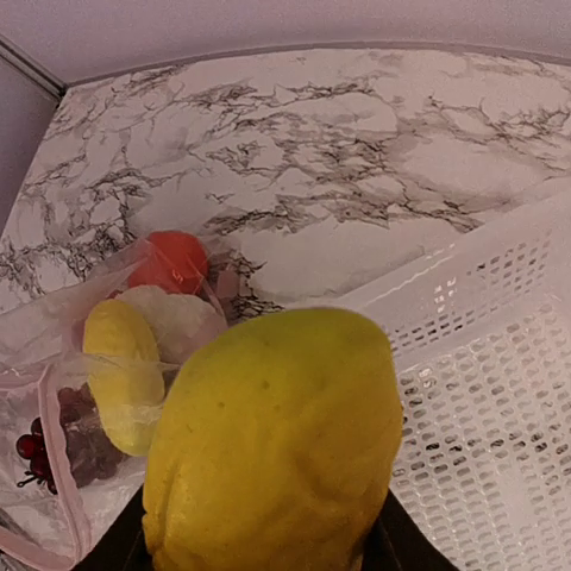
[request] my fingertips and the lattice basket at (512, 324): how far apart in millimetres? A rough figure will do.
[reply] 276
